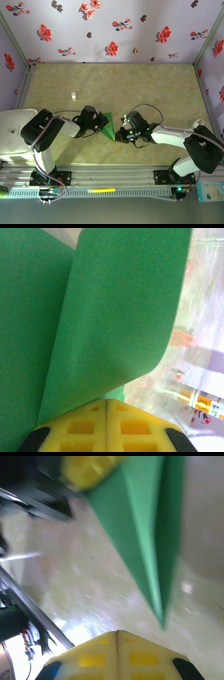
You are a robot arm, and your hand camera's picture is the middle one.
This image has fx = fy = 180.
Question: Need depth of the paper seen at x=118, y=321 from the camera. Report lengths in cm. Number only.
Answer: 6.6

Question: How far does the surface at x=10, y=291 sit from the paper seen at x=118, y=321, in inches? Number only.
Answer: 1.4

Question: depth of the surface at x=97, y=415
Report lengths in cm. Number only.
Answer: 7.3

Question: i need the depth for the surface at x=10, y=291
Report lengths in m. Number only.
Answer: 0.047

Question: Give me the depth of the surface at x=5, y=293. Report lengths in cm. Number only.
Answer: 4.6

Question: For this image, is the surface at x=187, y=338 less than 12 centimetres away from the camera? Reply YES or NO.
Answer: NO

